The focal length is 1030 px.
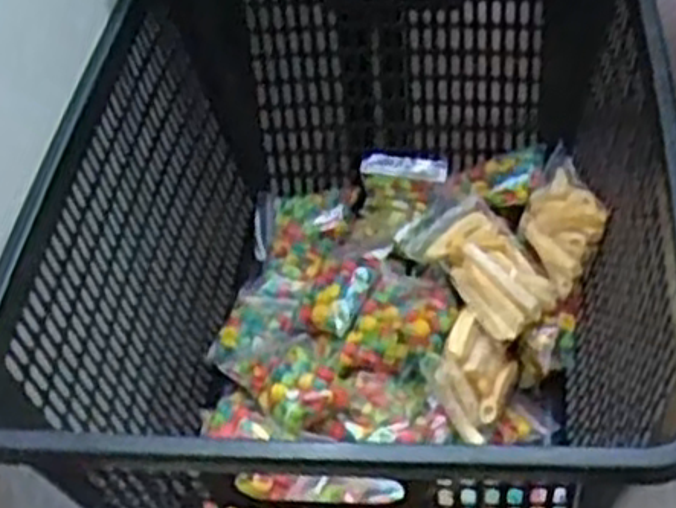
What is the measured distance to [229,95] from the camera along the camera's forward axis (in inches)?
40.85

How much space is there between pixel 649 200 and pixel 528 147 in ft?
1.085

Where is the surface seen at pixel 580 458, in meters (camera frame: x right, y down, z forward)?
(0.122, 0.103, 0.518)

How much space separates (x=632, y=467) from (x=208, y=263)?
57.5 cm

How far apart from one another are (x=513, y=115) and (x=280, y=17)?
0.251m

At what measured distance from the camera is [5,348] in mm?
652

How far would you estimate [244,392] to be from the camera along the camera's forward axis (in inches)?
36.26

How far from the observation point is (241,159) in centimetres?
107.0

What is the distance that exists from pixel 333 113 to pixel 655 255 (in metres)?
0.459

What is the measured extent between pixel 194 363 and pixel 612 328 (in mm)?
374

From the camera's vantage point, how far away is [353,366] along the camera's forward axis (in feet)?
2.984

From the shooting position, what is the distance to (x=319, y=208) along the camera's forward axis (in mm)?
1095

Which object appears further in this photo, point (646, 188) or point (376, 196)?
point (376, 196)

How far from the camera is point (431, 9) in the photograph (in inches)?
38.34

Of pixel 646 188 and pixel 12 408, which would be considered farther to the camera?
pixel 646 188

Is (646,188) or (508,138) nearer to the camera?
(646,188)

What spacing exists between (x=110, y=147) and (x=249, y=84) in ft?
0.713

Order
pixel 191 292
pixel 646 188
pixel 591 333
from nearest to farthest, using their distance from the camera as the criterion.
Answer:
1. pixel 646 188
2. pixel 591 333
3. pixel 191 292

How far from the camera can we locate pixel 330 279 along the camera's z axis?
0.979 m

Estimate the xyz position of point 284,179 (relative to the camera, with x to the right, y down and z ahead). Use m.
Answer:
(-0.057, -0.080, 1.098)

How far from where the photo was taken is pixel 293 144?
107.5 cm

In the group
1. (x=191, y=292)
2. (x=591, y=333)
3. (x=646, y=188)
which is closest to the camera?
(x=646, y=188)

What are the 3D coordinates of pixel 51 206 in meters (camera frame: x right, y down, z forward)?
(-0.206, -0.034, 0.745)
